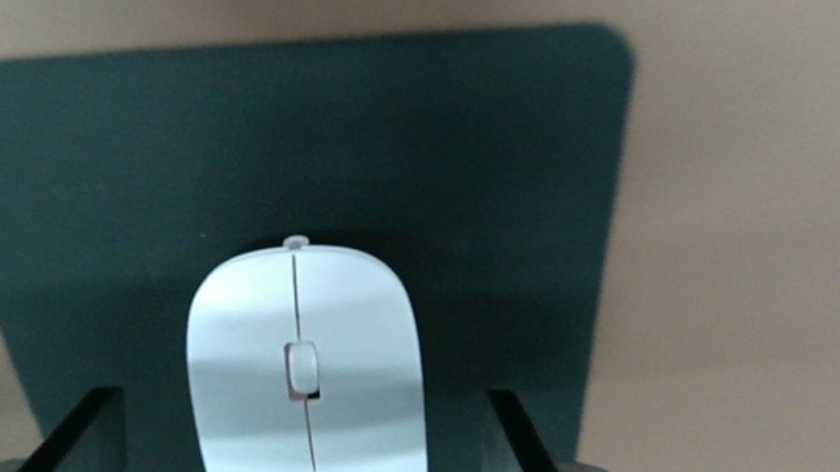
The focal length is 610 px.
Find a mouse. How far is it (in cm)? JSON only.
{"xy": [301, 336], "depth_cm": 15.2}
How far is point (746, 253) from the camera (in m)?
0.159
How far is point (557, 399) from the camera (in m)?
0.181
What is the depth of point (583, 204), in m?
0.152
